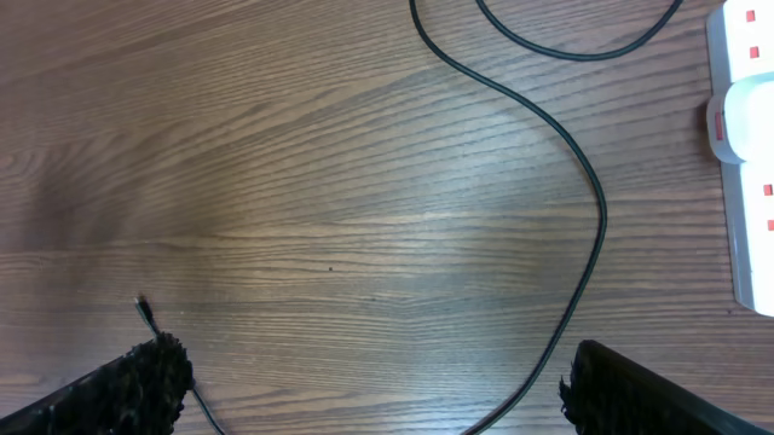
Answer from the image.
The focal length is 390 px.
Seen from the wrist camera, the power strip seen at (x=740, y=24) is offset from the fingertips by 22.0 centimeters right.
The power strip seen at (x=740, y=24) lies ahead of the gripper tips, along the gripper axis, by 19.8 centimeters.
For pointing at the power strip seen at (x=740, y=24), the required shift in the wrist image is up.
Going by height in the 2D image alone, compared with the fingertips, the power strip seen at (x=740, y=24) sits higher.
